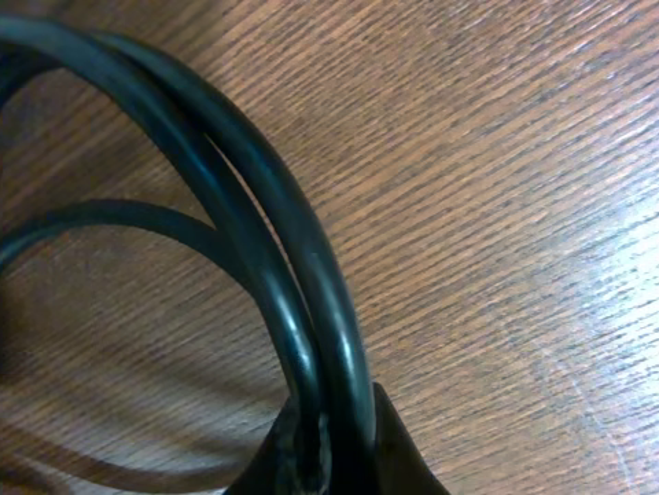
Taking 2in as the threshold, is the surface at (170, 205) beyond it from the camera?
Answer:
Yes.
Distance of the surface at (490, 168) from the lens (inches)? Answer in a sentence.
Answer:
From the lens, the surface at (490, 168) is about 3.7in away.
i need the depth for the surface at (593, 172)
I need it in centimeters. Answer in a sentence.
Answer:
Measured from the camera, the surface at (593, 172) is 9.0cm away.
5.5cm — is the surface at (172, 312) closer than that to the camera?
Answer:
No.
